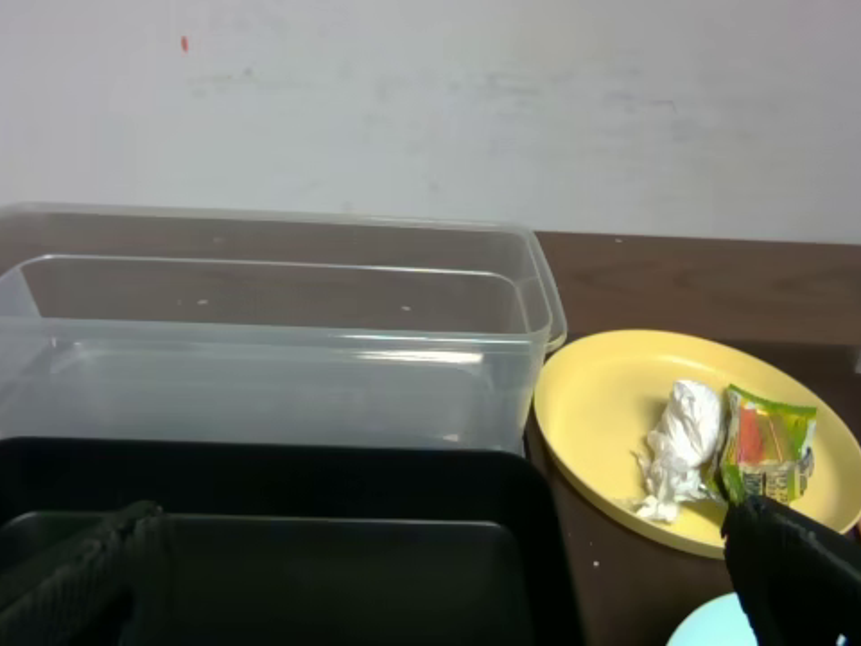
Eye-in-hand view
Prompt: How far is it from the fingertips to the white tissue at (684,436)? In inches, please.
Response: Roughly 10.3 in.

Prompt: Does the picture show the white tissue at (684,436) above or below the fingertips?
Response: In the picture, the white tissue at (684,436) is above the fingertips.

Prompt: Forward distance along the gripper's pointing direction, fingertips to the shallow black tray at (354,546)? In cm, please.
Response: Looks like 13.1 cm.

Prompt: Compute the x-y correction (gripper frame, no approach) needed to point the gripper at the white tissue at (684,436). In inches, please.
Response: Move the gripper 5.1 in to the right and 4.9 in down.

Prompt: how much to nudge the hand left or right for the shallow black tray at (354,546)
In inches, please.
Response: Should be 1.7 in to the left.

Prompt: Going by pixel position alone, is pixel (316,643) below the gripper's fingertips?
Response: Yes.

